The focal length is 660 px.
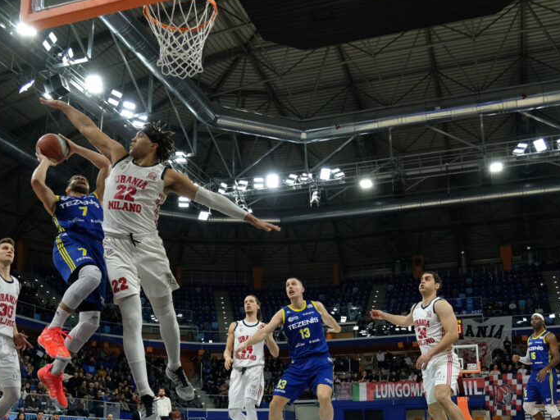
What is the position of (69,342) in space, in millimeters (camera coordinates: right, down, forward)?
(-1595, 1005, 5003)

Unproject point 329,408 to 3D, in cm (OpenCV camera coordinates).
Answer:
(63, 252, 825)

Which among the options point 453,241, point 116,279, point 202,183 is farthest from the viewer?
point 453,241

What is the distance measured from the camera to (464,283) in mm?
32990

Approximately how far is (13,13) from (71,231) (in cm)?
1470

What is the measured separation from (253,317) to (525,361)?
5.25 m

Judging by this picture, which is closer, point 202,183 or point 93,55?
point 93,55

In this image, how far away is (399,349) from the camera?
31761 mm

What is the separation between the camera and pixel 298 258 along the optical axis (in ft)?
124

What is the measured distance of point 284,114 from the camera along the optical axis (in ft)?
84.9

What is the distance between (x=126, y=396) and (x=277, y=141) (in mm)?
11912

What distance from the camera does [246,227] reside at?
35499 millimetres

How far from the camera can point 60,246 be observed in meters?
5.17

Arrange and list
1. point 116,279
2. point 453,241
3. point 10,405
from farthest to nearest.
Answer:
1. point 453,241
2. point 10,405
3. point 116,279

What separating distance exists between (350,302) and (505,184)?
1079 centimetres

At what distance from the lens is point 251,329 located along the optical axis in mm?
10383

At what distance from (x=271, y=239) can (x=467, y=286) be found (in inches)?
431

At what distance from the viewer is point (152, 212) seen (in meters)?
5.05

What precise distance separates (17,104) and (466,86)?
16.0 meters

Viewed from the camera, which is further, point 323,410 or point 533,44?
point 533,44

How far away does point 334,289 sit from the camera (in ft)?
116

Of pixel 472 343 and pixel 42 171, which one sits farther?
pixel 472 343

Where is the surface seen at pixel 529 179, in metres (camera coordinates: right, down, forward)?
(9.94, -1.23, 25.82)
